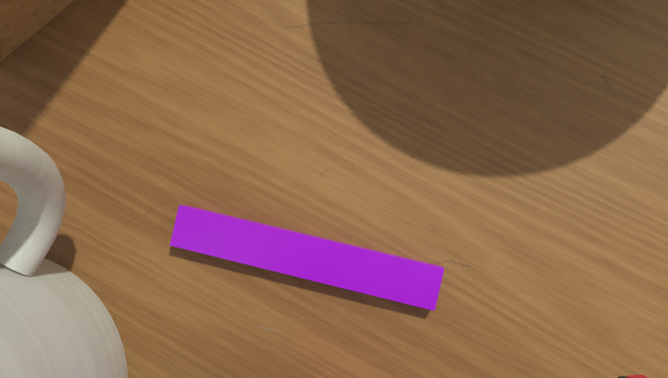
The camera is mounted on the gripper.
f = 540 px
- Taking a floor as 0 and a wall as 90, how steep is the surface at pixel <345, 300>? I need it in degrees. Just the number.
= 0
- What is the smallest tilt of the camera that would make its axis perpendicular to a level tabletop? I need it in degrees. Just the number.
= 5
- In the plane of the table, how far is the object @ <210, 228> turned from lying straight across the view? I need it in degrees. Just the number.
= 13
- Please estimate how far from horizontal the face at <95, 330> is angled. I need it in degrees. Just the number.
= 82
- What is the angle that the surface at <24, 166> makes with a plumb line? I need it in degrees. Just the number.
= 1
